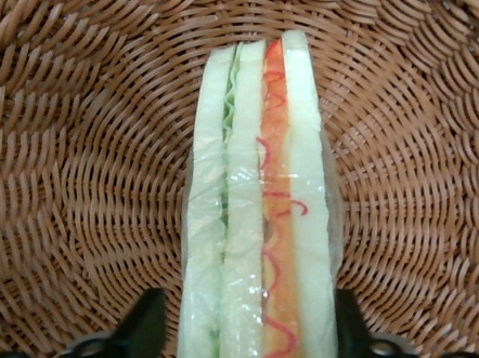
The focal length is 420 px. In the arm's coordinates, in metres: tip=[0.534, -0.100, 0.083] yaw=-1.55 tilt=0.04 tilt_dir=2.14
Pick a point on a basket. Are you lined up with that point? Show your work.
Basket: at (455, 124)
Where the gripper would land: (252, 305)
Gap right in the image ≈ 0.098 m
Gap up in the image ≈ 0.065 m
Image right, in the arm's axes = (cos(yaw), sin(yaw)) = (cos(-1.55), sin(-1.55)) = (0.021, -1.000)
Image up, in the arm's axes = (-sin(yaw), cos(yaw)) = (1.000, 0.021)
Move = gap right × image right + gap up × image up = 0.098 × (0.021, -1.000) + 0.065 × (1.000, 0.021) = (0.067, -0.097) m
New position = tip + move = (0.534, -0.100) + (0.067, -0.097) = (0.601, -0.197) m
Distance to move = √(0.067² + (-0.097)²) = 0.118 m
Lined up (within 0.02 m)? 0.118 ≥ 0.02, so no
